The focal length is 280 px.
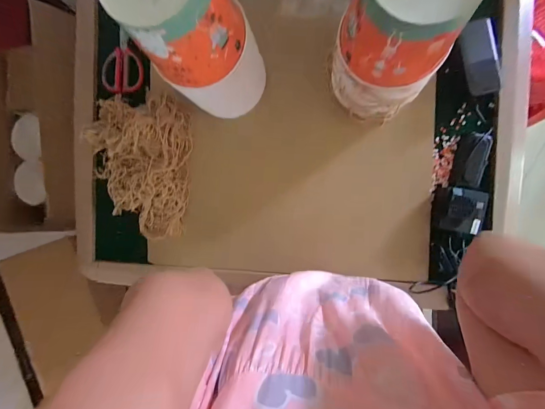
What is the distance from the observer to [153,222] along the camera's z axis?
0.620 m

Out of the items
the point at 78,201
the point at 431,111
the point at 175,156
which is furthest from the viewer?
the point at 78,201

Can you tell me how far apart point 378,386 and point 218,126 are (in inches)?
20.80

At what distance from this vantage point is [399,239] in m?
0.556

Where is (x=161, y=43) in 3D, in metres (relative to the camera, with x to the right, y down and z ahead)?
(-0.134, -0.194, 0.334)

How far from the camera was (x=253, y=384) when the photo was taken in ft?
0.780

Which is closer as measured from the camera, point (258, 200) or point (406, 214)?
point (406, 214)

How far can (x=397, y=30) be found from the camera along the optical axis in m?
0.305

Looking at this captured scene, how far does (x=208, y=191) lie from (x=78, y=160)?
0.330m

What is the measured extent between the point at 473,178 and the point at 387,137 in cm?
17.6

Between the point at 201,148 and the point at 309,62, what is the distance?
0.284 m

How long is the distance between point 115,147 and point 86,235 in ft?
0.756

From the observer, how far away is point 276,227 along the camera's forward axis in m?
0.640

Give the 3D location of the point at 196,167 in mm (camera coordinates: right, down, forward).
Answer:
(-167, -82, 611)

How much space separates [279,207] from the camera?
0.641 meters

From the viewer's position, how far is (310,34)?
0.525 m

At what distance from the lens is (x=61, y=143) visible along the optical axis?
2.540 feet

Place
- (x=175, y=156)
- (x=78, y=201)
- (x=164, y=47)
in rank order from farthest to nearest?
1. (x=78, y=201)
2. (x=175, y=156)
3. (x=164, y=47)

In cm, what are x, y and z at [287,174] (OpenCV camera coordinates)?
(3.4, -6.9, 63.3)

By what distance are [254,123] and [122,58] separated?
33.8 centimetres

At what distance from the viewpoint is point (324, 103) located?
1.886 feet

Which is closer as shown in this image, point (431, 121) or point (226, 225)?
point (431, 121)

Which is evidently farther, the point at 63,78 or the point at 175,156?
the point at 63,78
